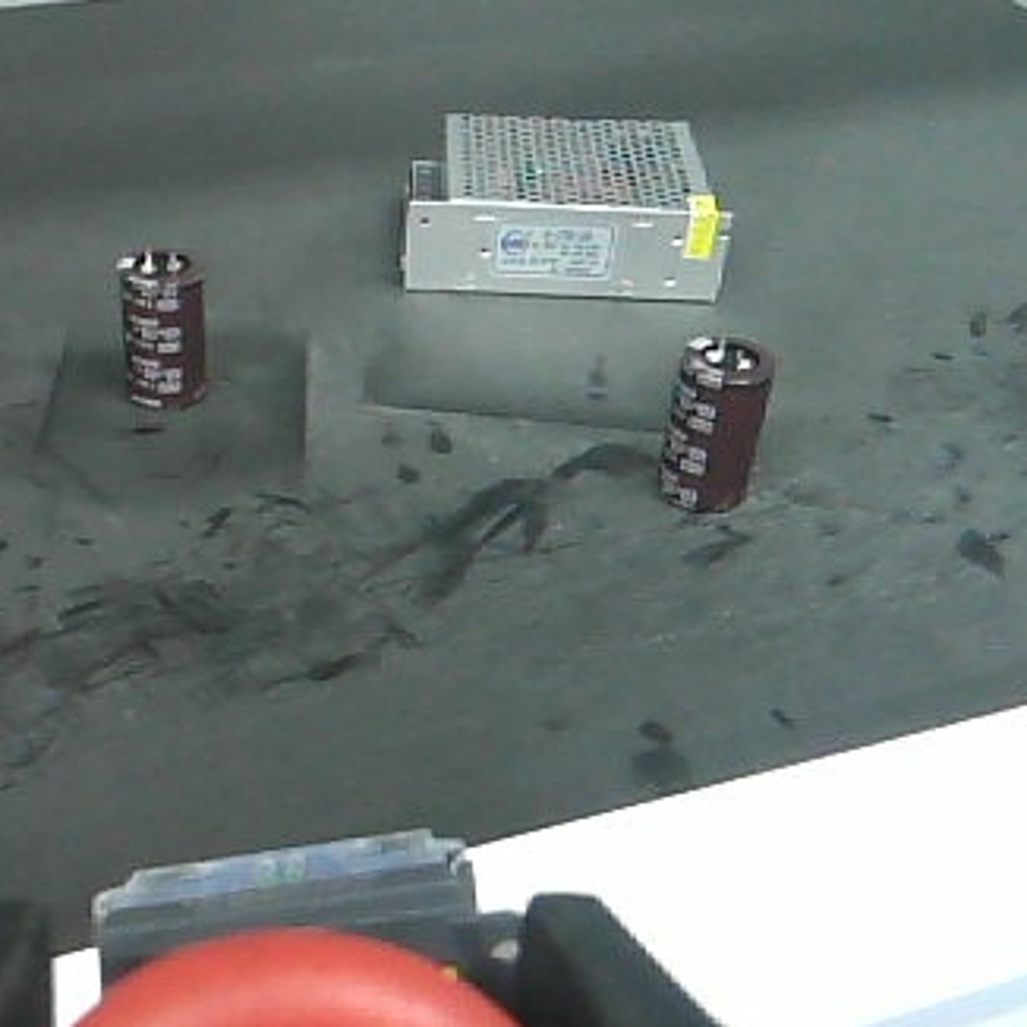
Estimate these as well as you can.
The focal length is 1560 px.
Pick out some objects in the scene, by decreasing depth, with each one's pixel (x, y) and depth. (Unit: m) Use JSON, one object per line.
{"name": "metal power supply", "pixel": [549, 206], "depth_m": 0.628}
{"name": "dark cylindrical can", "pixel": [162, 304], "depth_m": 0.548}
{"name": "dark cylindrical can", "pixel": [722, 385], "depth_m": 0.494}

